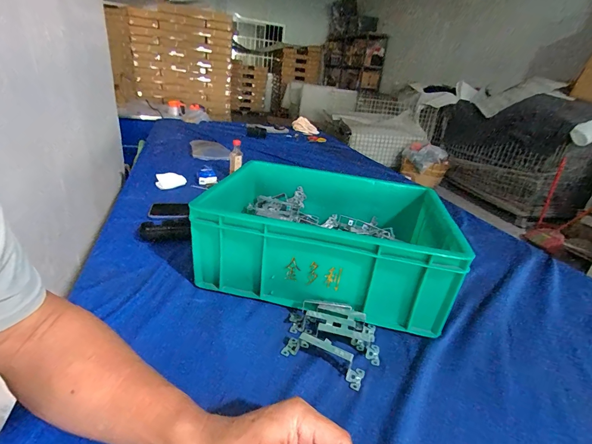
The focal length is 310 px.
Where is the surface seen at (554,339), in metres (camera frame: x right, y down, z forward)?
(0.397, 0.180, 0.483)

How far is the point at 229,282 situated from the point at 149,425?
247mm

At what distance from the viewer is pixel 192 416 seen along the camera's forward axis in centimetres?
27.0

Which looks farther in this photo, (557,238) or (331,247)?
(557,238)

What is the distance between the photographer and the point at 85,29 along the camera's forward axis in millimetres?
1166

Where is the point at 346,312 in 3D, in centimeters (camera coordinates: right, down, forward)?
(7.4, 13.1, 45.7)

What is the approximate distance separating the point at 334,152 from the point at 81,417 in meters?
1.48

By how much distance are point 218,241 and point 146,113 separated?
1.73 metres

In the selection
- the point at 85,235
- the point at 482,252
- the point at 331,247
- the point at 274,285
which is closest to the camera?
the point at 331,247

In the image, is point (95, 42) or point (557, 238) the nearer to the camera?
point (95, 42)

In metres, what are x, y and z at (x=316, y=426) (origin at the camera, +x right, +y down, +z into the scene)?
(0.017, 0.165, 0.254)

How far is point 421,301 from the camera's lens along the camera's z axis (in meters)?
0.46

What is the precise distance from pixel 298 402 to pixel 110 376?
0.18 meters

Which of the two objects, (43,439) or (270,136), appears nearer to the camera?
(43,439)

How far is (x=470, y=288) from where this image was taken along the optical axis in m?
0.61

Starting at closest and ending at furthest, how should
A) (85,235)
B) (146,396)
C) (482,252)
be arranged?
(146,396) → (482,252) → (85,235)

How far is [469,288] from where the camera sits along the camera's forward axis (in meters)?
0.61

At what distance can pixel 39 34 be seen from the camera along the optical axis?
0.91m

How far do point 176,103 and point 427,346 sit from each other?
1902 mm

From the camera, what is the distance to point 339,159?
5.256 feet

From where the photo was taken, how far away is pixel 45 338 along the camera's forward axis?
0.31 meters

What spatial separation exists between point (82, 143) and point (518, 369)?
1331 mm

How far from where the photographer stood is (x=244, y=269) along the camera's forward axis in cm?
49.3
